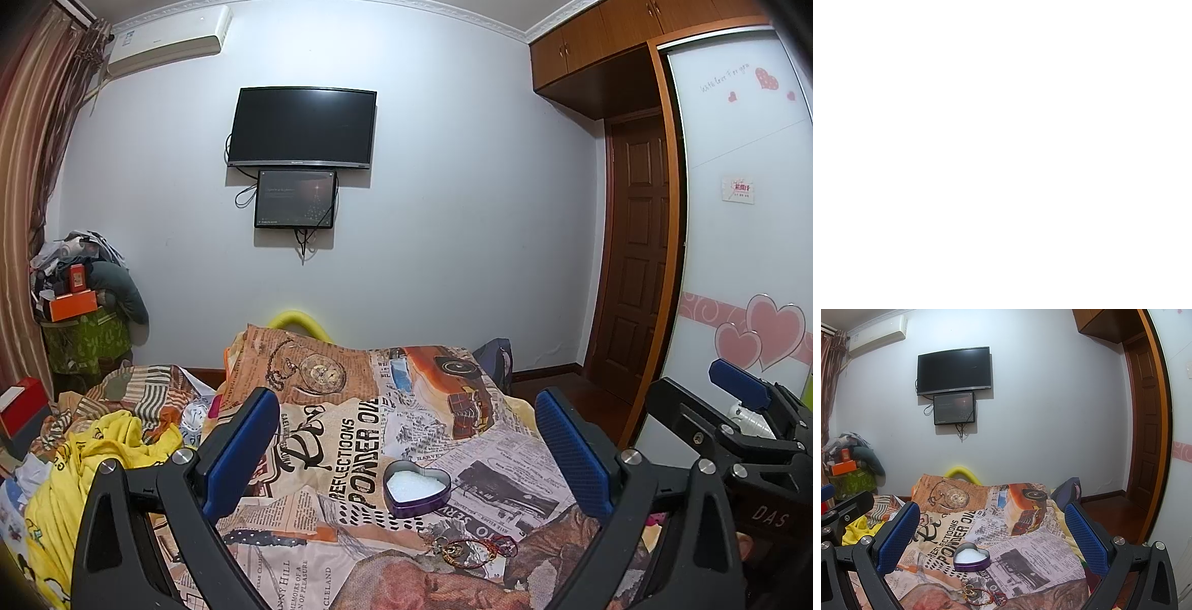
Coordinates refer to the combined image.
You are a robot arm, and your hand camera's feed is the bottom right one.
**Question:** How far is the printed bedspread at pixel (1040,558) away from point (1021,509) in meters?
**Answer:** 0.39 meters

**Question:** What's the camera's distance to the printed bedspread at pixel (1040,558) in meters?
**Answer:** 0.42 meters

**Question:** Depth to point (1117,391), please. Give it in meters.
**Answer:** 1.66 meters

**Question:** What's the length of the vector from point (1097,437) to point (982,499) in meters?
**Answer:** 1.51 meters

